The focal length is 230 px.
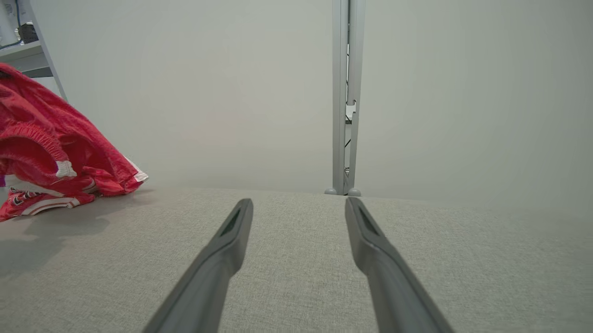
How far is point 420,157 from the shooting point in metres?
0.597

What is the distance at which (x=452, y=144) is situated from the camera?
564mm

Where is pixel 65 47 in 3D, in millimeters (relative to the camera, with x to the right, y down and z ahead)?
(-756, -392, 713)

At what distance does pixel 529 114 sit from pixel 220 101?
771 millimetres

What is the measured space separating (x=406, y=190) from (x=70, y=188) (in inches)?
30.00

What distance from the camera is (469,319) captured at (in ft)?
0.598

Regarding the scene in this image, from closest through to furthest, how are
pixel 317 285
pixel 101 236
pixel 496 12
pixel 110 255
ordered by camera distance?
pixel 317 285, pixel 110 255, pixel 101 236, pixel 496 12

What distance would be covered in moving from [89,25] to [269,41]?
0.583 m

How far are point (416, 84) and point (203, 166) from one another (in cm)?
66.7

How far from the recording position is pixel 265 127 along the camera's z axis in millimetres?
661

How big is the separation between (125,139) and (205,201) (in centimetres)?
61.2

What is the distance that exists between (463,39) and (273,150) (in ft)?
1.732

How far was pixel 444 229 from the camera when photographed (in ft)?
0.985

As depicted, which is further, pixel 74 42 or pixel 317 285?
pixel 74 42

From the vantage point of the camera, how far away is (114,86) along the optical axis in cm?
72.6

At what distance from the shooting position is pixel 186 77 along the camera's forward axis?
65.9cm

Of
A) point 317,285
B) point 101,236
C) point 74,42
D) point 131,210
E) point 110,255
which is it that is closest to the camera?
point 317,285

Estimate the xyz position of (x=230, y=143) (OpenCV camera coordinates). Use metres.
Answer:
(-0.198, -0.069, 0.705)

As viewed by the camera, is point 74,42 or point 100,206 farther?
point 74,42

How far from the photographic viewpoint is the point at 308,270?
23.6 centimetres

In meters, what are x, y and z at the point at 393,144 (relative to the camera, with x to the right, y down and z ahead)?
(0.260, -0.058, 0.602)

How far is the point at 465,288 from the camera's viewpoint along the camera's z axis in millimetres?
211

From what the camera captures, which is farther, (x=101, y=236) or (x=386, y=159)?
(x=386, y=159)
